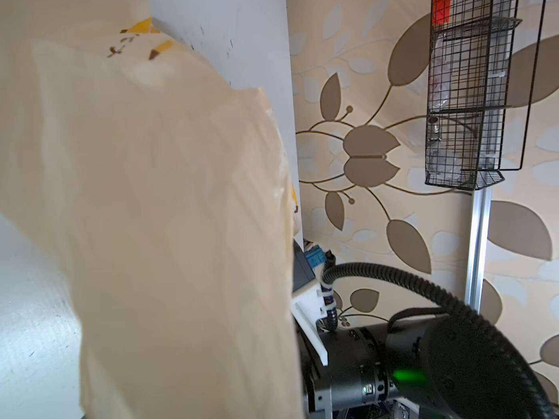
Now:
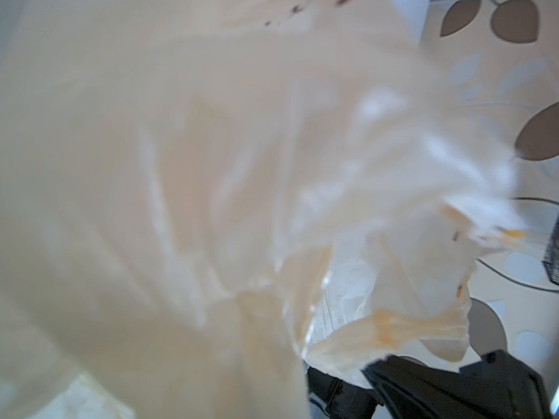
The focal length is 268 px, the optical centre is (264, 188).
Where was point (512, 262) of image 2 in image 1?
[412, 178]
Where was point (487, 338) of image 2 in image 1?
[411, 249]
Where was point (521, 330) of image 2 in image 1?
[433, 233]
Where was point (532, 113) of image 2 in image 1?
[393, 44]
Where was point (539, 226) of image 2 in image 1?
[420, 140]
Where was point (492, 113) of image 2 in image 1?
[364, 53]
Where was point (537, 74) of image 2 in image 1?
[387, 8]
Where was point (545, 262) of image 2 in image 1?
[424, 169]
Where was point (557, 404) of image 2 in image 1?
[470, 283]
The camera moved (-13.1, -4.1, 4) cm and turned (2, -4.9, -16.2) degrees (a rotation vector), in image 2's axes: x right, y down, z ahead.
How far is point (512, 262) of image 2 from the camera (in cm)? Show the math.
Match in image 1: (412, 178)
Lens distortion: small
With the camera's turn undone = (412, 178) rotated by (-2, 4.9, 16.2) degrees = (439, 234)
Parallax in x = 439 - 512 = -73 px
Pixels from centre = 439 - 264 = 175 px
Depth = (focal length * move right - pixels from centre * move ahead) / parallax = (268 * (-13.1) - 175 * 4) / (-73) = (-3510.8 - 700) / (-73) = -4210.8 / (-73) = 57.7 cm
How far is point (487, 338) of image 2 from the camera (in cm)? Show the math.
Match in image 1: (411, 249)
Lens distortion: small, but non-square pixels can throw off triangulation
Depth ≈ 60.7 cm
